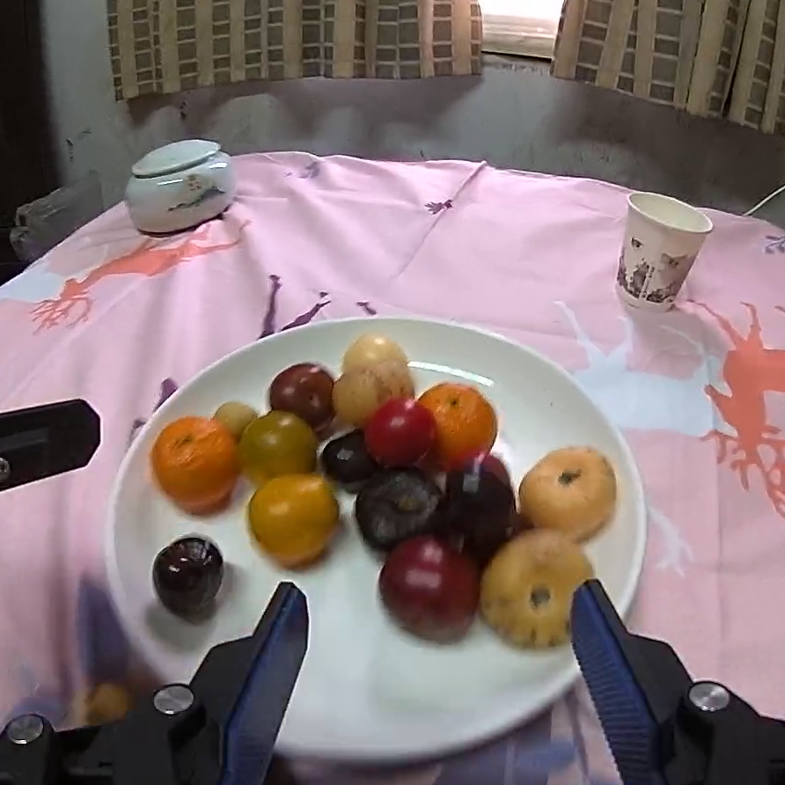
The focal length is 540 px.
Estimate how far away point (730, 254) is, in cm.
48.7
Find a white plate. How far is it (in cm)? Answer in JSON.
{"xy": [373, 696], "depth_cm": 20.0}
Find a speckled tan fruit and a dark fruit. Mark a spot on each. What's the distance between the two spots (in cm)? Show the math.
Speckled tan fruit: pixel (535, 573), depth ≈ 20.0 cm
Dark fruit: pixel (428, 585), depth ≈ 20.1 cm
Gap across the image ≈ 4.1 cm
Depth gap = 20.1 − 20.0 = 0.1 cm
Total distance = √(gap across the image² + depth gap²) = √(4.1² + 0.1²) = 4.1 cm
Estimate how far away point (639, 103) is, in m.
0.86
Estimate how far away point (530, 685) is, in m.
0.19
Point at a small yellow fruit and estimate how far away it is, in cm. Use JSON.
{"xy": [231, 414], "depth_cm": 27.1}
